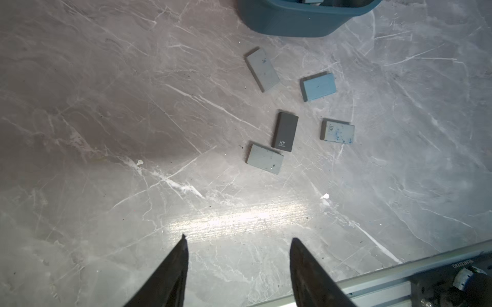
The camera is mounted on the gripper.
moving the gripper right: does that increase its distance from the grey eraser at (260, 66)? Yes or no? no
Looking at this image, would you say the light blue eraser at (318, 86) sits more than 330 mm from the gripper's fingertips in a direct line? Yes or no? no
Gripper should avoid the grey eraser at (260, 66). Up or down in the image? down
